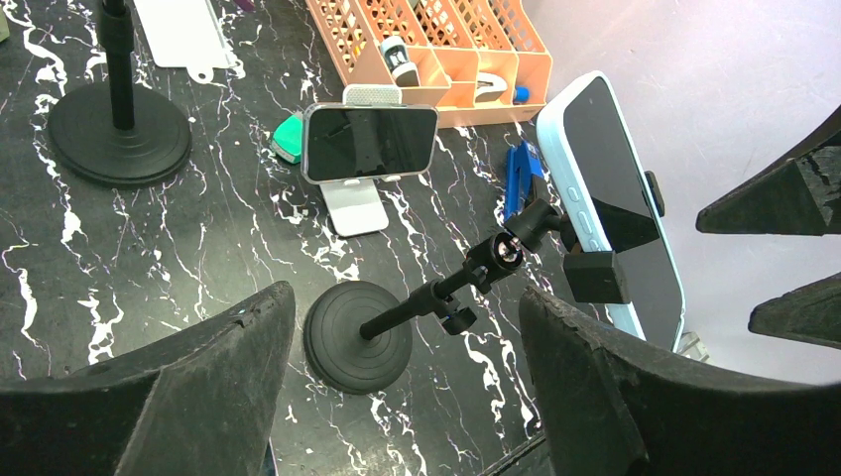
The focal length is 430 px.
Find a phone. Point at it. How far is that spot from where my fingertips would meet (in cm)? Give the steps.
Where the fingertips would meet: at (405, 293), depth ≈ 14.9 cm
Phone: at (366, 141), depth ≈ 41.9 cm
Forward = object depth − fingertip depth = 41.9 − 14.9 = 27.0 cm
Right of the fingertips ≈ -4.3 cm
Down from the fingertips ≈ -11.6 cm
Total distance = √(forward² + right² + down²) = √(27.0² + (-4.3)² + (-11.6)²) = 29.7 cm
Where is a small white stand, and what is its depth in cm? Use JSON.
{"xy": [351, 197], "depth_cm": 48.8}
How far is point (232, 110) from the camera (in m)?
0.470
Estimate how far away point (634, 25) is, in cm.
66.6
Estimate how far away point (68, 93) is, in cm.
38.2
